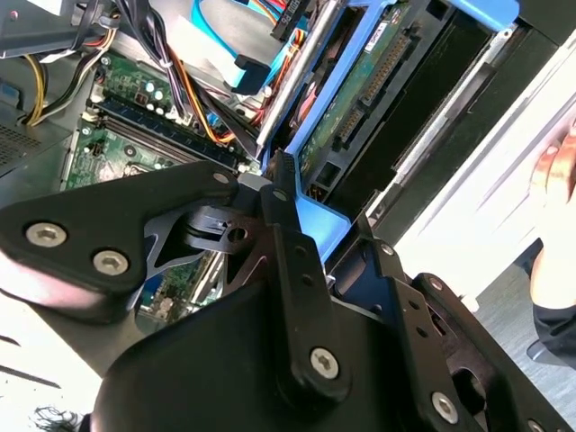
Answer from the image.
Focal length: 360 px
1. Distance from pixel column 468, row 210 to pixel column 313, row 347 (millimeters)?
Around 405mm
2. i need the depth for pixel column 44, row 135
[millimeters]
Around 330mm
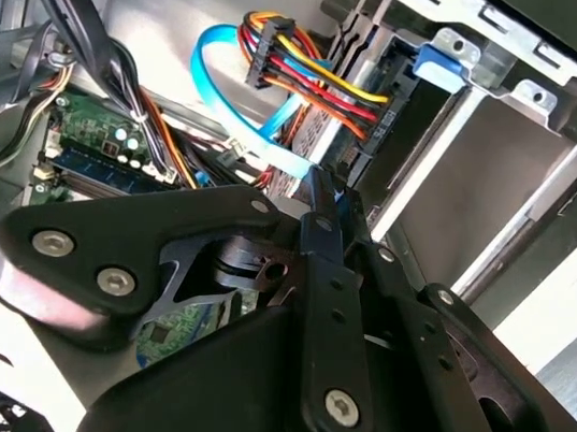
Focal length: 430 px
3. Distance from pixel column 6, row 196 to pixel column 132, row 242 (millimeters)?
Around 303mm
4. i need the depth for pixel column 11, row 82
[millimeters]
Around 226mm
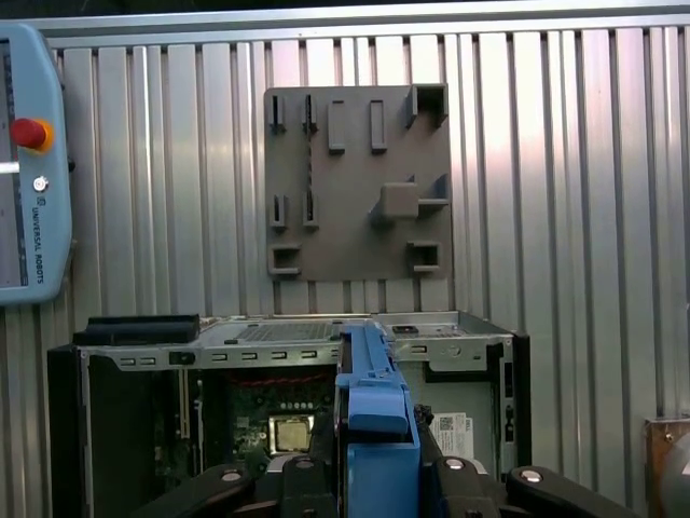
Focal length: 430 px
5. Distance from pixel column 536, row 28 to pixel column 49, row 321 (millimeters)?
Around 652mm
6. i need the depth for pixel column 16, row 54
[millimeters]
Around 439mm
